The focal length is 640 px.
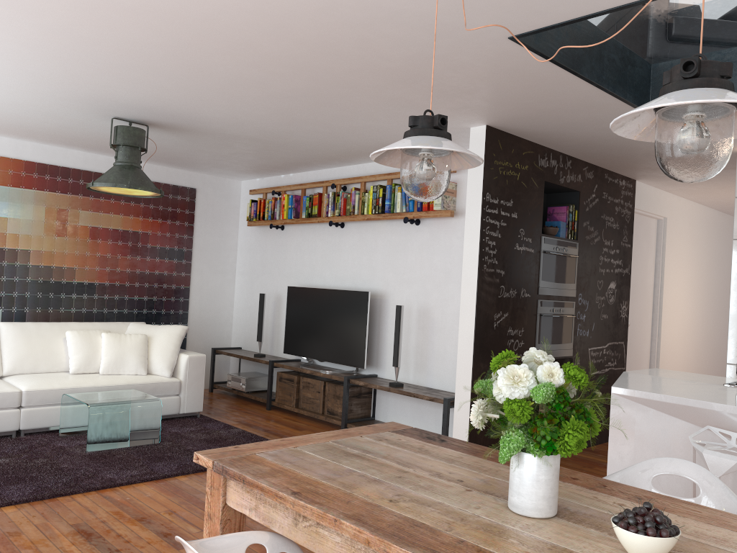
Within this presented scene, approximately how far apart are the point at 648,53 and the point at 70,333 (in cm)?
497

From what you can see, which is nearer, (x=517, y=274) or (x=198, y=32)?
(x=198, y=32)

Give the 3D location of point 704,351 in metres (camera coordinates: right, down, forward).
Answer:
(4.04, 0.90, 7.67)

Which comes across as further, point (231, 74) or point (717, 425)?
point (231, 74)

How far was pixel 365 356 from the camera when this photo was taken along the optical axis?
5767 millimetres

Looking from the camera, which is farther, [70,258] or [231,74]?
[70,258]

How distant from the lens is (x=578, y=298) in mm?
5489

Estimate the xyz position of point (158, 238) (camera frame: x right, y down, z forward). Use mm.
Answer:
(-2314, -417, 7040)

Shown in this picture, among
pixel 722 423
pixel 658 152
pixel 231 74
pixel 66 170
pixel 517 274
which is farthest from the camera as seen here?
pixel 66 170

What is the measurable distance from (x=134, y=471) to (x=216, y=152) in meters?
3.12

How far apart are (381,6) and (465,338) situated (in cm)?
250

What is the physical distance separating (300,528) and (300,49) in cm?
239

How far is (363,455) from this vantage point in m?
2.20

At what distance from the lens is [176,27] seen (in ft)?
10.1

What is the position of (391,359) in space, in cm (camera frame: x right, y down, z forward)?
(21, 76, 580)

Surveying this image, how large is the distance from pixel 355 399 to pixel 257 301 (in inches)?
84.0

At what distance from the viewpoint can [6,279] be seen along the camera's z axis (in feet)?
19.7

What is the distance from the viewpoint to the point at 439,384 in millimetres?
5383

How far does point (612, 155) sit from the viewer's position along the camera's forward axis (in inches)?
206

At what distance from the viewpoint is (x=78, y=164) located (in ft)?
21.1

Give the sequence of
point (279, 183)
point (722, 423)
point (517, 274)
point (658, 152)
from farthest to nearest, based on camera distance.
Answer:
point (279, 183)
point (517, 274)
point (722, 423)
point (658, 152)

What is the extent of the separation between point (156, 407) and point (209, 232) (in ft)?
9.92

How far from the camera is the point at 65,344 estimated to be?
5.60 metres
